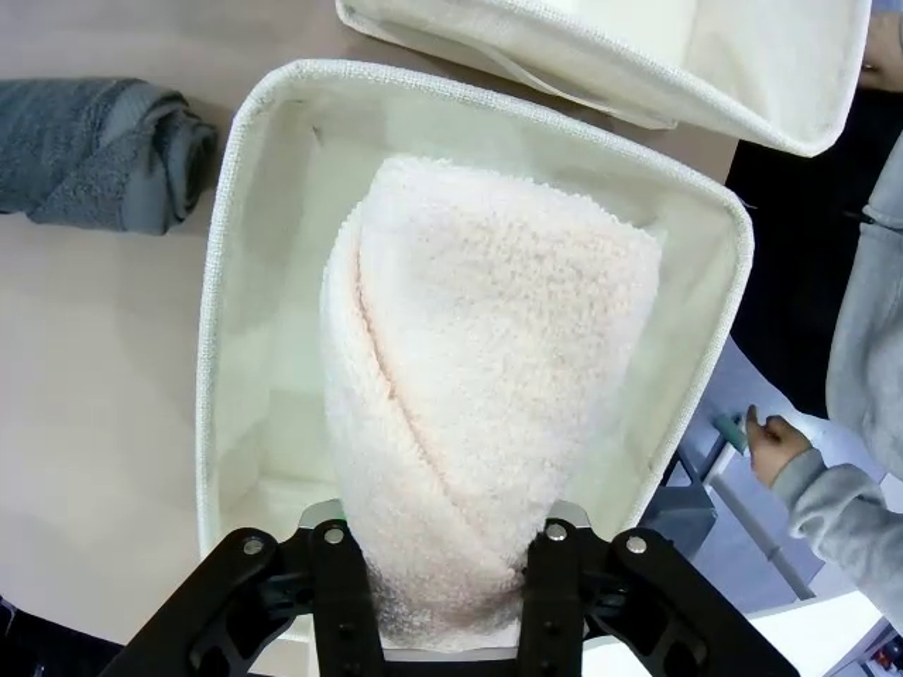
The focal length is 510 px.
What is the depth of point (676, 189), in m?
0.207
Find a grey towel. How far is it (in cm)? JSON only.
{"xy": [105, 154], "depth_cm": 17.9}
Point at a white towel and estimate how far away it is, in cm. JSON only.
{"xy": [487, 299], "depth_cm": 9.4}
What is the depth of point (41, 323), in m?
0.269
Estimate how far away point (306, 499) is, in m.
0.334
